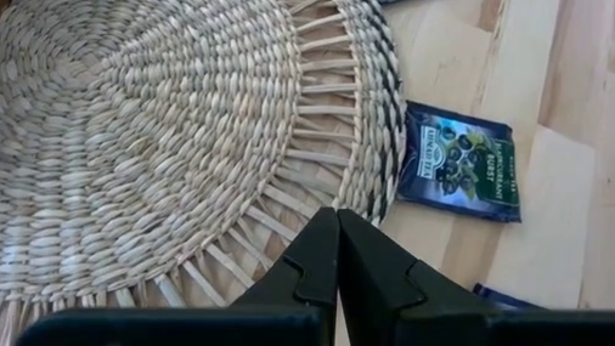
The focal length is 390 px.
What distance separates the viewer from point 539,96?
0.884 ft

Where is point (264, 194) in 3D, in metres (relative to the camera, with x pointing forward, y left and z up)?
(0.220, 0.024, -0.012)

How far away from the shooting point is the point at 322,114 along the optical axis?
23.8cm

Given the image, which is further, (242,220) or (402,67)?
(402,67)

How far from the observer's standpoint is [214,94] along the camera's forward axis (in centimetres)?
23.2

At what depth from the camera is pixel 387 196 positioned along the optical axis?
226mm

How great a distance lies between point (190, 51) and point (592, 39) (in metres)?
0.290

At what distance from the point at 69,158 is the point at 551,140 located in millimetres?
295

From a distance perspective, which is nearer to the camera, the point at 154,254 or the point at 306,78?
the point at 154,254

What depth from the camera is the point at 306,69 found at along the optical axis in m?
0.245

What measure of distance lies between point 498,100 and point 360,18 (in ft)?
0.355

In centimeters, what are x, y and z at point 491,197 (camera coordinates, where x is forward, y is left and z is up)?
(23.6, -11.0, -1.4)

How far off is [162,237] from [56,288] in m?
0.054

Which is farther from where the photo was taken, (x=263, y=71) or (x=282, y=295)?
(x=263, y=71)

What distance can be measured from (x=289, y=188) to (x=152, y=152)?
0.259ft

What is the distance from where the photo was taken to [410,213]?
233 millimetres

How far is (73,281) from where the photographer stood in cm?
19.3

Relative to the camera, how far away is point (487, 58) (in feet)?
0.889

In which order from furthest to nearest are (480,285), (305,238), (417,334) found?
(480,285), (305,238), (417,334)

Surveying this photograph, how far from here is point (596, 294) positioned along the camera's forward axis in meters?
0.235

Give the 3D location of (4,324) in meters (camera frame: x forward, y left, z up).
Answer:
(0.184, 0.142, -0.071)

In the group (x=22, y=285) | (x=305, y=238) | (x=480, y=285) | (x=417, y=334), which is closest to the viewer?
(x=417, y=334)

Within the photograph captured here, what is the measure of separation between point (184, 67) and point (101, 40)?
51mm
